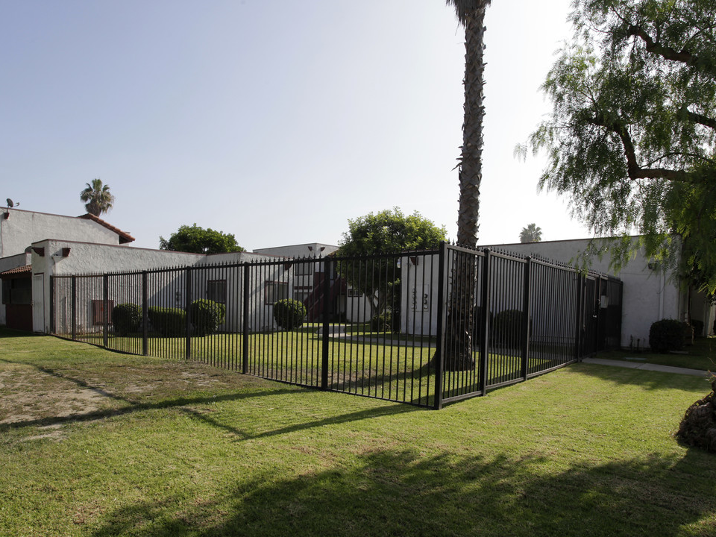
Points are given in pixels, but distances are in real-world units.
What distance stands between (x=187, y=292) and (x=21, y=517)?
7.67 meters

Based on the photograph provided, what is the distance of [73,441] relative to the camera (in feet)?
15.8

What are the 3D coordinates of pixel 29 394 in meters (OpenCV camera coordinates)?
(-4.96, 1.90, 7.08)

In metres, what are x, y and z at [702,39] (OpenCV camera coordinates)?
(3.32, -2.22, 4.91)

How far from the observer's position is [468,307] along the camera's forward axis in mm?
9739

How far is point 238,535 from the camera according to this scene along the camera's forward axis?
306cm

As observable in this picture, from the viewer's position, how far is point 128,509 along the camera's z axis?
132 inches

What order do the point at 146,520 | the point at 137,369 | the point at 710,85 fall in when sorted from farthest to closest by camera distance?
the point at 137,369
the point at 710,85
the point at 146,520

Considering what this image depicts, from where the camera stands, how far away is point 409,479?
4.09 metres

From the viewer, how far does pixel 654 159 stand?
17.7ft

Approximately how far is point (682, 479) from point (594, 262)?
1469 centimetres

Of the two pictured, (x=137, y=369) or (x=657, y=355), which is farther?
(x=657, y=355)

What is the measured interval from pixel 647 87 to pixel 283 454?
5256mm

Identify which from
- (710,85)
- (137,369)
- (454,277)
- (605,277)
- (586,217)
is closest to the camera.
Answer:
(710,85)

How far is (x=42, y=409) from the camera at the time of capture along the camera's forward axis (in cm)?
618

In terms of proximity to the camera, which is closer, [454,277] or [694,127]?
[694,127]

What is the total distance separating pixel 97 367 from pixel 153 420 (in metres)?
4.96

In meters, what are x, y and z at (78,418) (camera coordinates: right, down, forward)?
(-3.41, 1.83, 5.75)

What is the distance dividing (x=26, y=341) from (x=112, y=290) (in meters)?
3.92

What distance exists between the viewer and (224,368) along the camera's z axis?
32.1 ft

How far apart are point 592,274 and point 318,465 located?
10.6m

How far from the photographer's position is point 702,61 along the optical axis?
469 cm

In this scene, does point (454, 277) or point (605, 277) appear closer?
point (454, 277)
